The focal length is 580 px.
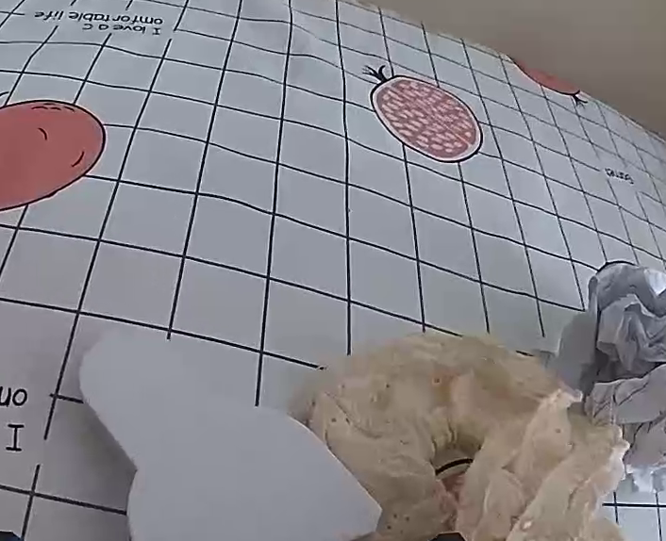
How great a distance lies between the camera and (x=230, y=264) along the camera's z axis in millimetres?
195

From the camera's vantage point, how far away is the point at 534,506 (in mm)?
117

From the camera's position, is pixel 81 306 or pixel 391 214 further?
pixel 391 214

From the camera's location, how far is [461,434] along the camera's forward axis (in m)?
0.170

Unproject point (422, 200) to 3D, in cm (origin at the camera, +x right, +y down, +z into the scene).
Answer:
(3.9, -3.1, 25.1)

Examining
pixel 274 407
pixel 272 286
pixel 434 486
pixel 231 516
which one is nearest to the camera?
pixel 231 516

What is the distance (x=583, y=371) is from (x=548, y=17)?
13.77 inches

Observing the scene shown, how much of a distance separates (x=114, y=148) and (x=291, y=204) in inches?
2.82

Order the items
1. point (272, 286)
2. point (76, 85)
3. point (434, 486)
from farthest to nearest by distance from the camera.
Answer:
point (76, 85) → point (272, 286) → point (434, 486)

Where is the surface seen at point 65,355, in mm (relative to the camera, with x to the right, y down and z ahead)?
(-78, 24, 156)

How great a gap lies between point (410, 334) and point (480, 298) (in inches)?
1.66

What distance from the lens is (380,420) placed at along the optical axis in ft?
0.541

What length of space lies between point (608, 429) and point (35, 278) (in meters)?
0.179

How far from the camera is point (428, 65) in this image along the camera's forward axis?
33.3 centimetres

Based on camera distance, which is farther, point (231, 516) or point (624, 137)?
point (624, 137)

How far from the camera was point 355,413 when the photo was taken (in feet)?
0.541

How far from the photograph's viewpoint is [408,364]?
0.180m

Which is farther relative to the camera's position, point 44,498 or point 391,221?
point 391,221

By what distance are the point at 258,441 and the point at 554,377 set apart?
10.4cm

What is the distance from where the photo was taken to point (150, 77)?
244 mm

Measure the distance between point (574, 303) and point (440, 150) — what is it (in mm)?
96

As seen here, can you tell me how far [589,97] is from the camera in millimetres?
402

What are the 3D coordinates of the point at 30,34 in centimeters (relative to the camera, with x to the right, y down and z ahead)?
(-14.0, -12.5, 24.4)
